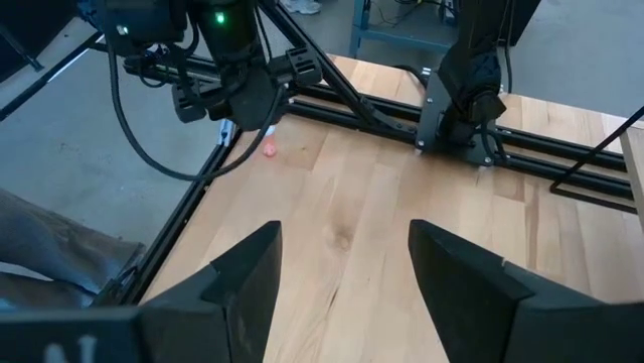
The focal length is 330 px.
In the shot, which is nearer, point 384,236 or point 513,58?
point 384,236

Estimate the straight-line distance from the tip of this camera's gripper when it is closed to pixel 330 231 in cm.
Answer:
36.6

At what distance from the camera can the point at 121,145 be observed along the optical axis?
62.12 inches

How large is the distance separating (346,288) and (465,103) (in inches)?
12.15

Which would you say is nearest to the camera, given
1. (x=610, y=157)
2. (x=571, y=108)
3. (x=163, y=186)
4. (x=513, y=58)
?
(x=610, y=157)

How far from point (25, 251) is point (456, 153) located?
1048mm

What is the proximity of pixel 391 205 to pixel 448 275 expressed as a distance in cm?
41.9

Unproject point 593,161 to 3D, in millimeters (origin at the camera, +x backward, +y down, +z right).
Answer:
(-528, -28, 448)

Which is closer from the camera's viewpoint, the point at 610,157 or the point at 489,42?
the point at 489,42

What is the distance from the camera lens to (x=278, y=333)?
1.293 feet

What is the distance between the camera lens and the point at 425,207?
1.622 feet

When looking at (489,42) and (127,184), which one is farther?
(127,184)

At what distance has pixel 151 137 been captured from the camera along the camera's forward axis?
1.594 meters

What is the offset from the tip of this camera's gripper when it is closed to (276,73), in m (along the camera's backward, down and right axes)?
(-0.273, -0.143, -0.065)

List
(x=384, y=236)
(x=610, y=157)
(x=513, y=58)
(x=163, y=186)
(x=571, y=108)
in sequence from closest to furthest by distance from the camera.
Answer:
(x=384, y=236) → (x=610, y=157) → (x=571, y=108) → (x=163, y=186) → (x=513, y=58)

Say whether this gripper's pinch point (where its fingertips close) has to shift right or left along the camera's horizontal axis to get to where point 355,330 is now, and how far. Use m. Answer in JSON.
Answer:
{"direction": "right", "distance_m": 0.031}

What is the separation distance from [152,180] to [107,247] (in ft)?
1.558

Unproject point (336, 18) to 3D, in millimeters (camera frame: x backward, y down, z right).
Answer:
(-2191, -1087, 99)

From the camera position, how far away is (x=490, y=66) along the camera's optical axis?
1.364 feet

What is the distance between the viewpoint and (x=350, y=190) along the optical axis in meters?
0.512

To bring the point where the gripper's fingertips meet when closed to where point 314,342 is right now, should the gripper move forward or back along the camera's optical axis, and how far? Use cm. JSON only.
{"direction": "forward", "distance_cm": 27.9}

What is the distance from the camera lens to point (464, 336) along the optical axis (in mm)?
78

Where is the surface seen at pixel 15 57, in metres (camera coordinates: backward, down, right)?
(-1.833, -0.688, -1.751)

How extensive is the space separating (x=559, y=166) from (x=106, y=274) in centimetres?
124.3

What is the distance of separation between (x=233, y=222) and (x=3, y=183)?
163.0 centimetres

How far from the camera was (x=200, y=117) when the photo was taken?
1.245ft

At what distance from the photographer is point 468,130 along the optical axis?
506 mm
